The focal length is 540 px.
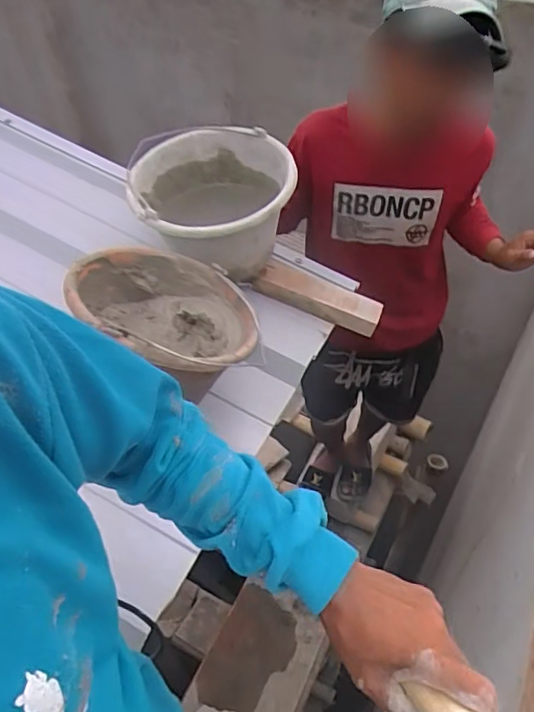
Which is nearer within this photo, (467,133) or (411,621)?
(411,621)

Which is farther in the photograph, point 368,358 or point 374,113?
point 368,358

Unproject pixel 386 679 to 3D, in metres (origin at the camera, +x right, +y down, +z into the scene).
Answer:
(0.086, 0.234, 0.391)

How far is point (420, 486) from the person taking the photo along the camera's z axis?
7.317ft

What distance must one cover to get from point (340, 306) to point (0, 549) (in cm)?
74.7

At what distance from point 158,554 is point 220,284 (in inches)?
14.23

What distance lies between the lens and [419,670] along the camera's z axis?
375 millimetres

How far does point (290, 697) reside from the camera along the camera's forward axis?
66.33 inches

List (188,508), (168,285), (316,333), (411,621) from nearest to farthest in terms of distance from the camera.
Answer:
(411,621)
(188,508)
(168,285)
(316,333)

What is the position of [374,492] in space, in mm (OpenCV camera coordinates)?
(397, 503, 1987)

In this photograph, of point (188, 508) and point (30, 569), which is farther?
point (188, 508)

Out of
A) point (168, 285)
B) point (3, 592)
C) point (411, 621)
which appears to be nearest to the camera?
point (3, 592)

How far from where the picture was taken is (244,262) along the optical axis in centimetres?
86.2

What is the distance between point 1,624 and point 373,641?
265mm

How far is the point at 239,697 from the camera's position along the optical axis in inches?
66.26

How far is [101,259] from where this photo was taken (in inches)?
27.86

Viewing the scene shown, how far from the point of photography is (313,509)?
437 mm

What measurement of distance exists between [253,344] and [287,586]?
0.307 meters

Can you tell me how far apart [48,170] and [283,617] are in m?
1.611

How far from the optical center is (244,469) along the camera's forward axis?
45.4 centimetres

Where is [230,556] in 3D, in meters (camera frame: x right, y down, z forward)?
(-0.029, 0.160, 0.431)

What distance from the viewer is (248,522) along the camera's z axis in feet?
1.385
